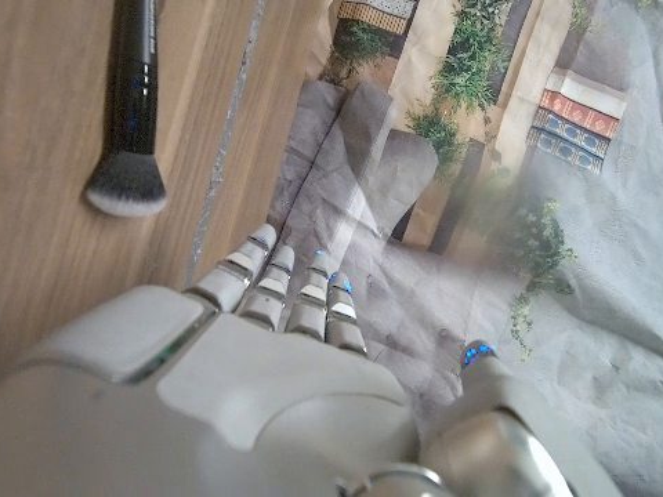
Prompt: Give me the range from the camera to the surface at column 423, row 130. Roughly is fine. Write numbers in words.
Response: Fifty-three centimetres

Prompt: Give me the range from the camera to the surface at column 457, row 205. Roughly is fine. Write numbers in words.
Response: Fifty-four centimetres

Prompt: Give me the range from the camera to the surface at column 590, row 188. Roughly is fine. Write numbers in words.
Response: Fifty-five centimetres

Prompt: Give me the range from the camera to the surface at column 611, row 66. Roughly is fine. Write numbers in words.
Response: Fifty-five centimetres

